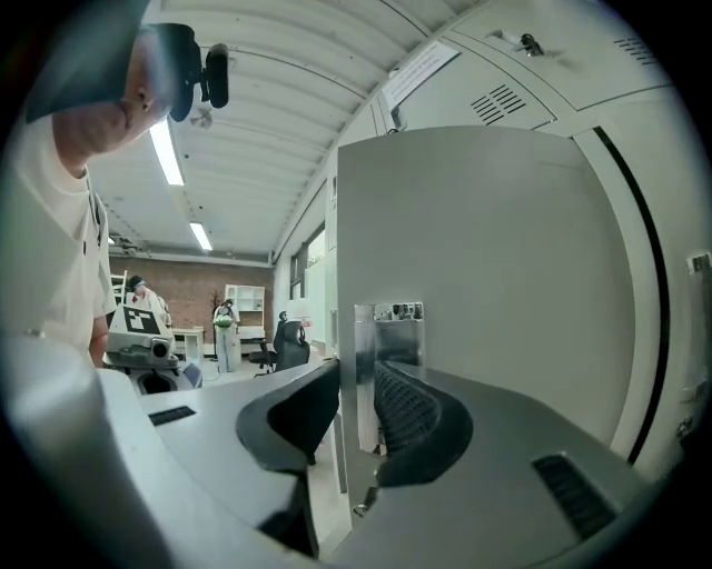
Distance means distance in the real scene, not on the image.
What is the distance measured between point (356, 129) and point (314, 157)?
1.662 m

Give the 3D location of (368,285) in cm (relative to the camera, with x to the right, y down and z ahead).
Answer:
(0.8, 0.2, 11.0)

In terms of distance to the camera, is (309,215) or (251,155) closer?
(251,155)

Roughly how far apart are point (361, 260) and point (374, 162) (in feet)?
0.277

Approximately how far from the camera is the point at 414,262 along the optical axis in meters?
0.105

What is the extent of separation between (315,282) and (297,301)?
1.229 meters

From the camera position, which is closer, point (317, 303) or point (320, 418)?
point (320, 418)

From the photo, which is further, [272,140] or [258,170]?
[258,170]

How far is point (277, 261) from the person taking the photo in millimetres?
4452

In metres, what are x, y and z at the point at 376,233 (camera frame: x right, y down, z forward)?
(0.013, -0.033, 0.114)

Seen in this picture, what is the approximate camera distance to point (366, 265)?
113 mm

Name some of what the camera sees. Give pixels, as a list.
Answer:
- open door [477,278]

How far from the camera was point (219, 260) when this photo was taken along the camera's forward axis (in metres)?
3.742

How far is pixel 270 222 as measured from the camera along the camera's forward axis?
3038mm

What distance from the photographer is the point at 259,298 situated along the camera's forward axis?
4376 mm

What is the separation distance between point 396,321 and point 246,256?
17.102ft

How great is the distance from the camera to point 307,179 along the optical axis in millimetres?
2050

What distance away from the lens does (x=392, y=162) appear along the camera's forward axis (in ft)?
0.383
